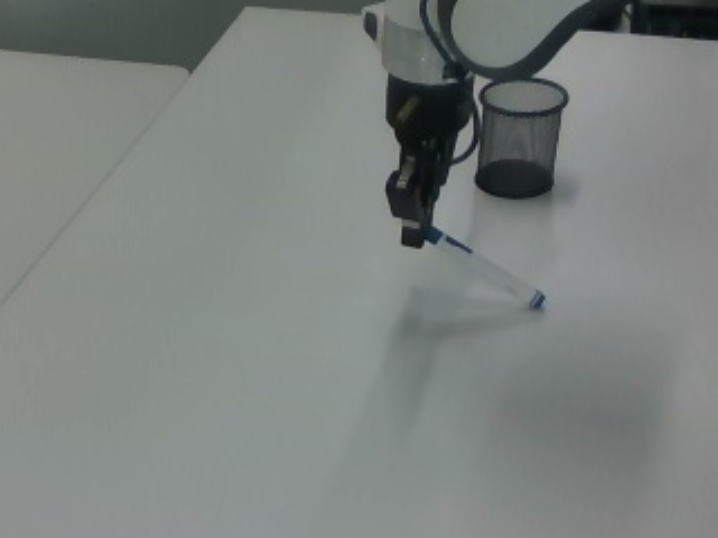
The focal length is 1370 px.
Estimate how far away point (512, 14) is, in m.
0.981
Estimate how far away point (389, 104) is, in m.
1.195
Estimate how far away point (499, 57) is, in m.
1.004
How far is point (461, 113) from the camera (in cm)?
117.7
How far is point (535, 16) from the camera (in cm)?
97.7
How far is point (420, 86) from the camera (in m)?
1.181
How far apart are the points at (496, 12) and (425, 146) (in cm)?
21.8
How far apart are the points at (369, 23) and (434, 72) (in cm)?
10.2
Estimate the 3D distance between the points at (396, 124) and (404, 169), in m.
0.040
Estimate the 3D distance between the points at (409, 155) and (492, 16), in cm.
22.4
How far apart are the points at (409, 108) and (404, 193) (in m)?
0.073
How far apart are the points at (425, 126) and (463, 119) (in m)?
0.035
